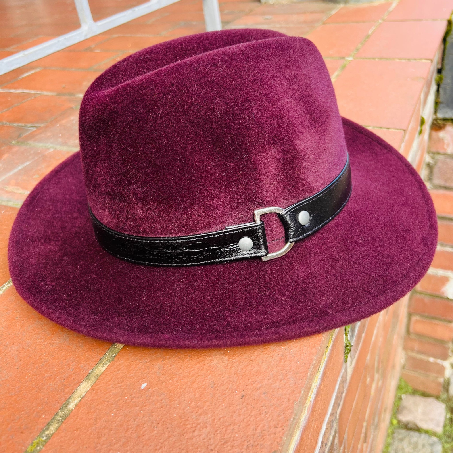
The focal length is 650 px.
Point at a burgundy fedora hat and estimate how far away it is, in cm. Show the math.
Position in the image: (221, 204)
Edge pixels: (15, 223), (424, 185)
Span in the image = √((424 - 15)² + (223 - 185)²) = 411 px
Real span ≈ 30.2 cm
Depth = focal length × real span / span in the image = 650 × 30.2 / 411 = 47.8 cm
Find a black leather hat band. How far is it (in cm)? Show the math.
Position in the image: (231, 235)
Edge pixels: (111, 253), (347, 201)
Span in the image = √((347 - 111)² + (253 - 201)²) = 242 px
Real span ≈ 18.0 cm
Depth = focal length × real span / span in the image = 650 × 18.0 / 242 = 48.3 cm
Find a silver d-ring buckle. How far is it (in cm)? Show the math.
Position in the image: (258, 220)
Edge pixels: (265, 207), (279, 257)
Span in the image = √((279 - 265)² + (257 - 207)²) = 52 px
Real span ≈ 3.8 cm
Depth = focal length × real span / span in the image = 650 × 3.8 / 52 = 47.5 cm
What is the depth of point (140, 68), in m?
0.528
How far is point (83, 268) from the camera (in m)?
0.515
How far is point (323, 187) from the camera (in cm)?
49.7
